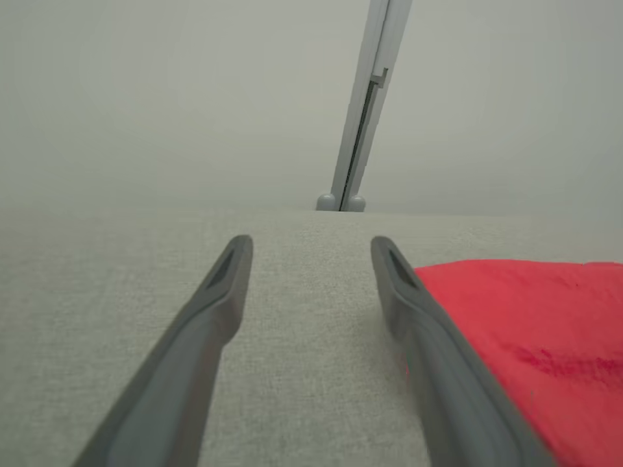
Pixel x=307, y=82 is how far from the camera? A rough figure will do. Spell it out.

fifty-five centimetres

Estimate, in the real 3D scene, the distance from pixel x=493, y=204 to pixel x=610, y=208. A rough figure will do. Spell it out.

thirty-two centimetres

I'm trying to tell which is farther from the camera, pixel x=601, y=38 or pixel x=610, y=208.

pixel x=610, y=208

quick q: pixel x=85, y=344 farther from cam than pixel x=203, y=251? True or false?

false

